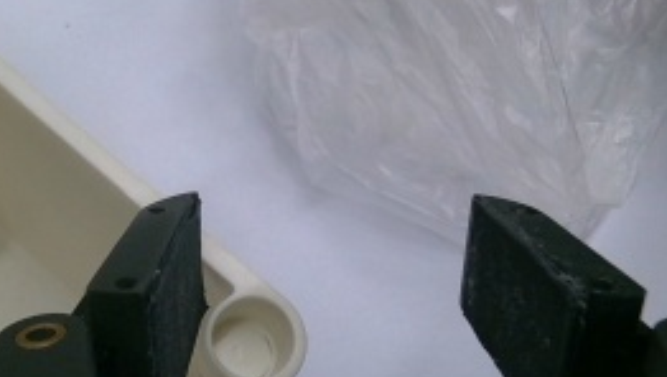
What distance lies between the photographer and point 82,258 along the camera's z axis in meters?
0.141

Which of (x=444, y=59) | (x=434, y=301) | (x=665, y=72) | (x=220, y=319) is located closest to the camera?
(x=220, y=319)

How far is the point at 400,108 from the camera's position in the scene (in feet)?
0.670

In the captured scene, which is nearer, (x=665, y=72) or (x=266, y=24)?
(x=266, y=24)

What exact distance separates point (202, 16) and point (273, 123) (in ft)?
0.196

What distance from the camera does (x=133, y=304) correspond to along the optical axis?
2.63 inches

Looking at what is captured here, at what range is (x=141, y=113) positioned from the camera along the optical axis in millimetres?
210

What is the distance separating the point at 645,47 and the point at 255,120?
217 millimetres

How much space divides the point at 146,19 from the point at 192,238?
0.565 feet

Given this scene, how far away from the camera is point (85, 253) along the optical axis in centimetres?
13.8

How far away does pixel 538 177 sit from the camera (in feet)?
0.655

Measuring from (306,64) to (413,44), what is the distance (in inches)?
1.46

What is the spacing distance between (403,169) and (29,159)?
14.0 centimetres

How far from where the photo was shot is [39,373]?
5.7 cm

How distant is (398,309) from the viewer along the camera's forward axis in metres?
0.208

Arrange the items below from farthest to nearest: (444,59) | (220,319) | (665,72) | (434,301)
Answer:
1. (665,72)
2. (434,301)
3. (444,59)
4. (220,319)

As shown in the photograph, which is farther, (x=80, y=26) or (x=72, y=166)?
(x=80, y=26)

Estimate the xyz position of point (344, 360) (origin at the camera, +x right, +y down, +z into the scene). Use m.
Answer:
(0.004, 0.060, 0.190)

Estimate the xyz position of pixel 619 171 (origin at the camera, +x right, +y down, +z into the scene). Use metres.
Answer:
(0.134, -0.007, 0.275)

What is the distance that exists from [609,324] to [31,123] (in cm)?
10.8

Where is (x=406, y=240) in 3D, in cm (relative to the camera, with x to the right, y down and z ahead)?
(2.8, 2.1, 22.4)

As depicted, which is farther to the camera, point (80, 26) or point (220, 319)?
point (80, 26)

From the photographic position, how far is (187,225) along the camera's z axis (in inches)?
3.47
